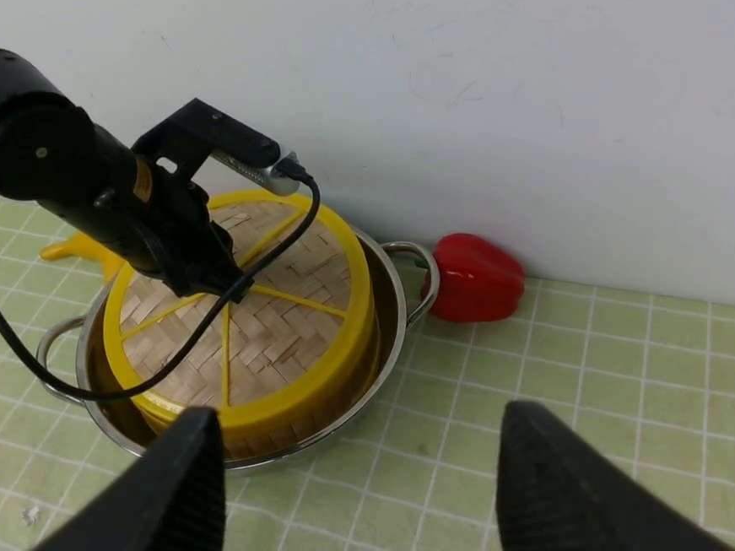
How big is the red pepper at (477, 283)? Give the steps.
Actual span ≈ 7.6 cm
Edges: (476, 322), (480, 237)
Apparent span = sqrt((480 - 476)^2 + (322 - 237)^2) = 85 px
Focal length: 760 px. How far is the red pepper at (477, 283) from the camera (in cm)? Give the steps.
Distance = focal length * actual span / apparent span = 760 * 7.6 / 85 = 68.0 cm
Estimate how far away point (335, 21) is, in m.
0.60
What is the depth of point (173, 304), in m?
0.64
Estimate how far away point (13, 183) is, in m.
0.39
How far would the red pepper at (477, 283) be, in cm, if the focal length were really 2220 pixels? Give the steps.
Distance = focal length * actual span / apparent span = 2220 * 7.6 / 85 = 198.5 cm
